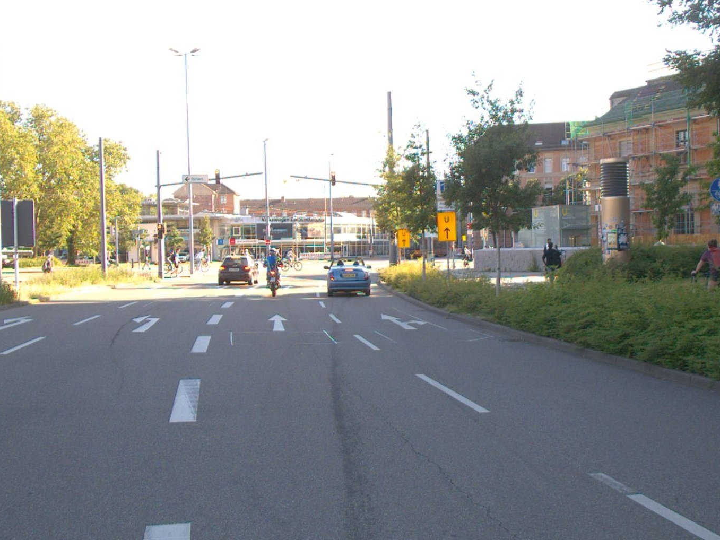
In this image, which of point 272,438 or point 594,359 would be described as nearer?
point 272,438

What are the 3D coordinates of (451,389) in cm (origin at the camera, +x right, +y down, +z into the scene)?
(108, 134, 1014)

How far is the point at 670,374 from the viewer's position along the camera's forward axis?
10903 millimetres

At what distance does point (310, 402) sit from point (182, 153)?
43.2m

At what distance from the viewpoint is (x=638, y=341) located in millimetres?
11845

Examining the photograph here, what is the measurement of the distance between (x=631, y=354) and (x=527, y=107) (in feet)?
31.6

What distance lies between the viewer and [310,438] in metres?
7.35

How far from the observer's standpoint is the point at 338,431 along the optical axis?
7.69m

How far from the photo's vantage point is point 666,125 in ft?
207

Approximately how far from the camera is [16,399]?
31.1 ft

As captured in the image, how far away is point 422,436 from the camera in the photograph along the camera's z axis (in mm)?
7461

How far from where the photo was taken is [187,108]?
57.9 m

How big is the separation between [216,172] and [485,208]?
3171cm

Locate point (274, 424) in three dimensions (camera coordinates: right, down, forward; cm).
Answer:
(-80, 136, 801)

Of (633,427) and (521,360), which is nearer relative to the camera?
(633,427)

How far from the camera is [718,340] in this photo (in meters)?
9.67

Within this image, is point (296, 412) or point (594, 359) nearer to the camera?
point (296, 412)

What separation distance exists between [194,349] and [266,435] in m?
7.41

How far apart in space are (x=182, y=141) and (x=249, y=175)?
4.30 meters

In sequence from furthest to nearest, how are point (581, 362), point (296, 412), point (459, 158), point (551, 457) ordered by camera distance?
point (459, 158)
point (581, 362)
point (296, 412)
point (551, 457)

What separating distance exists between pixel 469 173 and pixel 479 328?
3.55m

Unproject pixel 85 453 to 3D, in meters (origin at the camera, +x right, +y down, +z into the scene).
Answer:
(-2.19, 1.40, 6.93)

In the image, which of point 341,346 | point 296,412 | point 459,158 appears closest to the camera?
point 296,412
